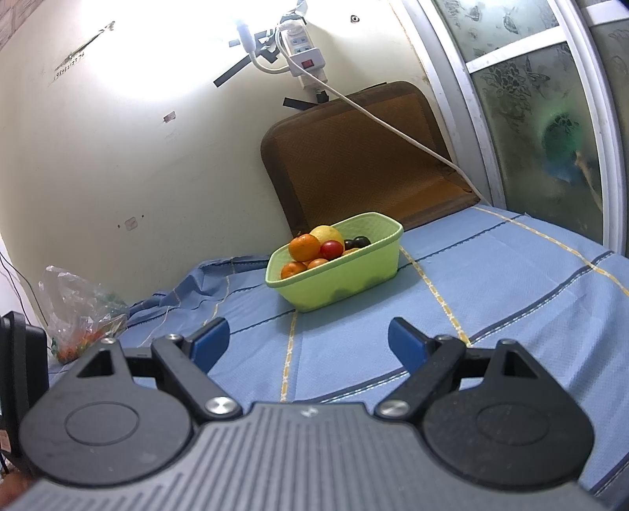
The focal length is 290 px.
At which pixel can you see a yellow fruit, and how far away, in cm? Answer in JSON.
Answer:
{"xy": [327, 235], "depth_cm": 40.7}

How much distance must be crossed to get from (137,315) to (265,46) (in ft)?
2.214

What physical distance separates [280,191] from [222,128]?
0.612 ft

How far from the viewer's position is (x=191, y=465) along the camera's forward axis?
0.038 metres

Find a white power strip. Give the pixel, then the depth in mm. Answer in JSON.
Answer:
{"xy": [305, 49], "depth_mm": 481}

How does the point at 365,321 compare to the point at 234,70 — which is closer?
the point at 365,321

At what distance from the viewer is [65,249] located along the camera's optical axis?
2.004 feet

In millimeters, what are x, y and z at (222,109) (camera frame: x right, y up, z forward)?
(-182, 307, 545)

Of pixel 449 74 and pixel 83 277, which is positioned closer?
pixel 449 74

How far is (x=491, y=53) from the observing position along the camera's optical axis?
0.353m

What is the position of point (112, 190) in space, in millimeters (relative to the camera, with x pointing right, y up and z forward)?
(-475, 153, 579)

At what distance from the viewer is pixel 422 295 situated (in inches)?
11.08

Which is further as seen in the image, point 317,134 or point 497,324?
point 317,134

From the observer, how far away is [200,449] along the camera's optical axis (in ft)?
0.137

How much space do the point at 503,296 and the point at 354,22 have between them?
627 millimetres

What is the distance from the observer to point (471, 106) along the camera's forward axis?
0.495 metres

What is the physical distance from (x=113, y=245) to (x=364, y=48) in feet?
2.481

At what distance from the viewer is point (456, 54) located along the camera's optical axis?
0.440 meters

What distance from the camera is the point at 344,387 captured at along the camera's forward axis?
0.693ft
